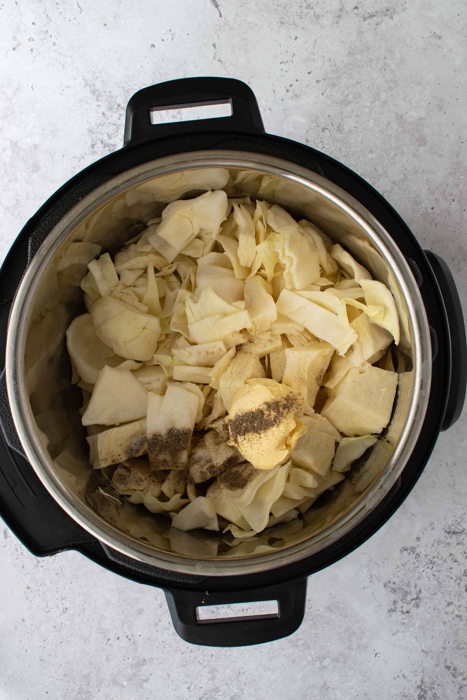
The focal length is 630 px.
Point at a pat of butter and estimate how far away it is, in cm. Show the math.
Position in the image: (265, 422)
Edge pixels: (262, 468), (268, 379)
Apparent size = √((268 - 262)² + (468 - 379)²) = 89 px
True size ≈ 5.4 cm
Distance = focal length · true size / apparent size = 630 · 5.4 / 89 = 38.2 cm
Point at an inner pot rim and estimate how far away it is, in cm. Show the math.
Position in the image: (83, 507)
Edge pixels: (51, 493), (383, 231)
Apparent size = √((383 - 51)² + (493 - 231)²) = 423 px
True size ≈ 23.5 cm
Distance = focal length · true size / apparent size = 630 · 23.5 / 423 = 35.0 cm
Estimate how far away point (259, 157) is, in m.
0.355
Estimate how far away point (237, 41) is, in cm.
46.5
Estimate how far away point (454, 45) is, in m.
0.464
